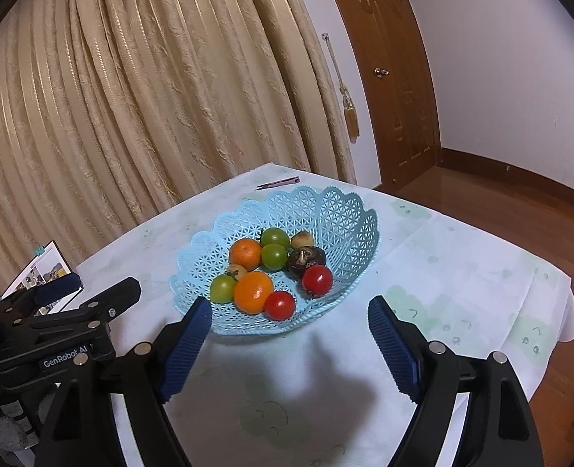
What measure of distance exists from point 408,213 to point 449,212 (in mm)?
1555

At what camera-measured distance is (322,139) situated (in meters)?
1.08

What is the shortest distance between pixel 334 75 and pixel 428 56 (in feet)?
4.42

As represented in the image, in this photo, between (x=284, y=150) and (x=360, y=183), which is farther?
(x=360, y=183)

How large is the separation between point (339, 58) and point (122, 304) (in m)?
1.54

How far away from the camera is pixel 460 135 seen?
1.73m

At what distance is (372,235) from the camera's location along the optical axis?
20.3cm

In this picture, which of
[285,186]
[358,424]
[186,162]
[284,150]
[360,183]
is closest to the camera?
[358,424]

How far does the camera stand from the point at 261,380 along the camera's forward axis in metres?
0.17

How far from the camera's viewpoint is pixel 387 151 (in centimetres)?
159.1

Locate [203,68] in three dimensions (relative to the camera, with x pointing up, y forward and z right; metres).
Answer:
(0.692, 0.788, -0.347)

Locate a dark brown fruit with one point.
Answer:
(307, 259)

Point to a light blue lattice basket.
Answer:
(341, 215)

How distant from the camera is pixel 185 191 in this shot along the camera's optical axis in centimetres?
88.9

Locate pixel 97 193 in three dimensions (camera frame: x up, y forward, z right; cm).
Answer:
(15.4, 69.0, -72.0)

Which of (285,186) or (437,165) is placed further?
(437,165)

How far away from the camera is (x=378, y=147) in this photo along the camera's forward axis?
1.52 m

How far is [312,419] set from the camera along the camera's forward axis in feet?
0.42

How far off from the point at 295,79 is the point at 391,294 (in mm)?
1040
